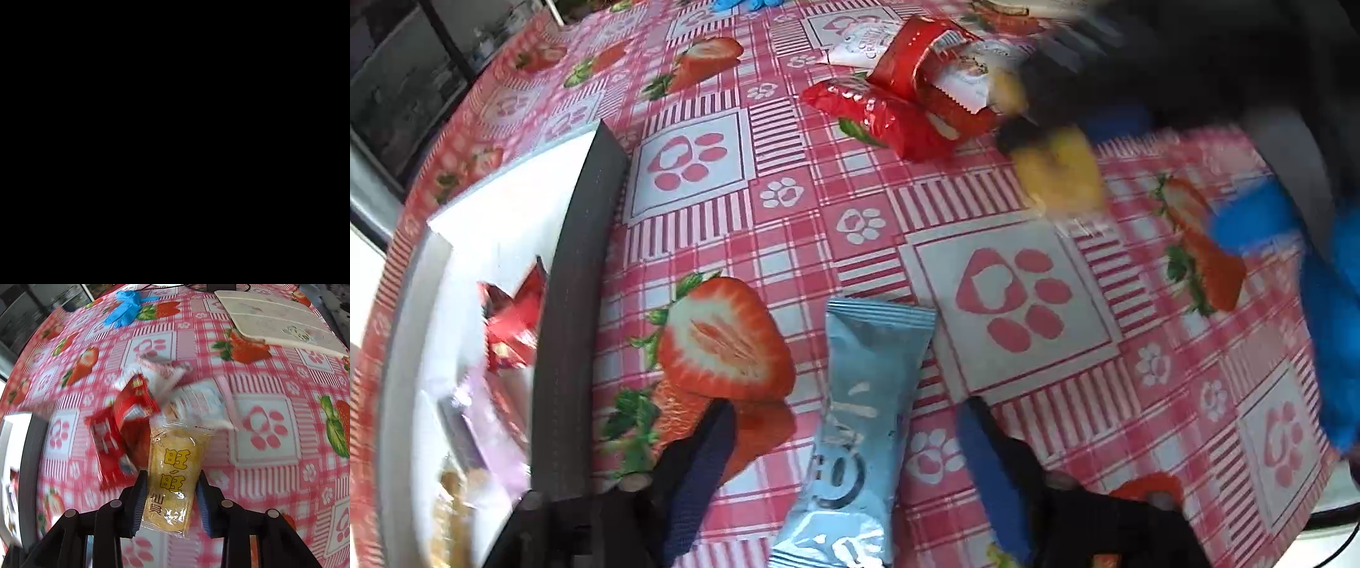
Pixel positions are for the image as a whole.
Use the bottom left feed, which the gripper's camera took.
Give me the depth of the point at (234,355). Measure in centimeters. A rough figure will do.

I'd say 16 cm.

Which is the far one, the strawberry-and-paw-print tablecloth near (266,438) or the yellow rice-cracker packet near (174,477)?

The more distant is the strawberry-and-paw-print tablecloth.

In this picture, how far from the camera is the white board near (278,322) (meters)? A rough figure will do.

Estimated at 0.16 m.

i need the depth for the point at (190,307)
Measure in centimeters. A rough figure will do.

Roughly 22 cm.

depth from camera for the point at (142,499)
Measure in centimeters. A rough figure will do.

That's 9 cm.

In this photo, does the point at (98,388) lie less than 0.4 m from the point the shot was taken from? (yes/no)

yes

